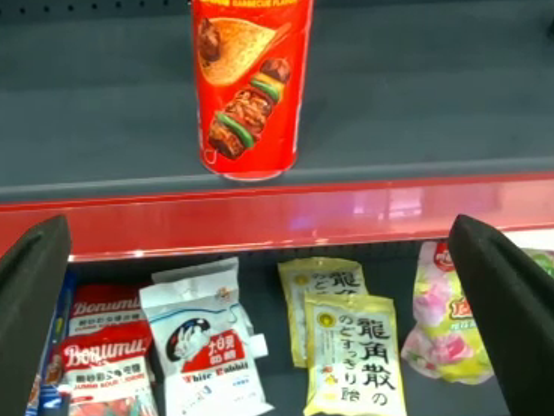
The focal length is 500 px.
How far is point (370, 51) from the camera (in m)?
0.46
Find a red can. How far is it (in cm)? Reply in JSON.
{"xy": [251, 77], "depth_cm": 26.3}
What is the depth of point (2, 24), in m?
0.52
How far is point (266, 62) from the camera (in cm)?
25.8
